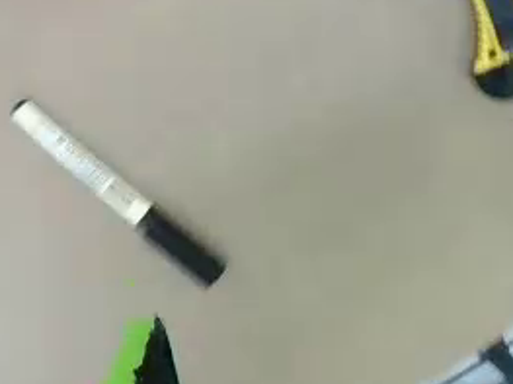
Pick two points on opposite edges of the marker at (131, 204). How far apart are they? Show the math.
Real span ≈ 13.8 cm
Edge pixels: (16, 106), (218, 278)
Span in the image = √((218 - 16)² + (278 - 106)²) = 265 px
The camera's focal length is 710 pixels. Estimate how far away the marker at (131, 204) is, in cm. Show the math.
Depth = focal length · real span / span in the image = 710 · 13.8 / 265 = 37.0 cm
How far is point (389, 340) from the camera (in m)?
0.363
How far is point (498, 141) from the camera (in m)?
0.342
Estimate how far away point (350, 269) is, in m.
0.357
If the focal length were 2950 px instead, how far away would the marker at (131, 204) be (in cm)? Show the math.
Depth = focal length · real span / span in the image = 2950 · 13.8 / 265 = 153.6 cm
